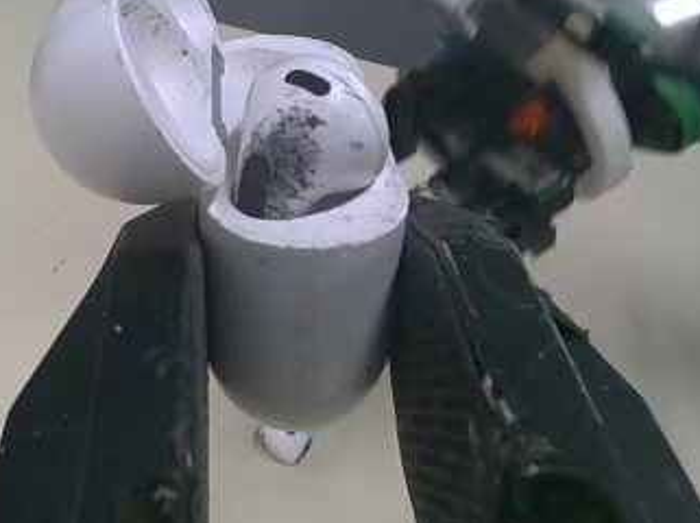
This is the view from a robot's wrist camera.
Query: What gripper opening do I need for the white earbud at 315,136?
Result: 1.4 centimetres.
Query: What is the distance between the camera and the lid?
(A) 14.5 centimetres (B) 4.0 centimetres (C) 2.1 centimetres (D) 7.6 centimetres
Result: D
Query: Estimate the distance that separates the white earbud at 315,136 and the lid at 125,75.
(A) 3.4 centimetres (B) 1.9 centimetres (C) 10.7 centimetres (D) 6.0 centimetres
Result: B
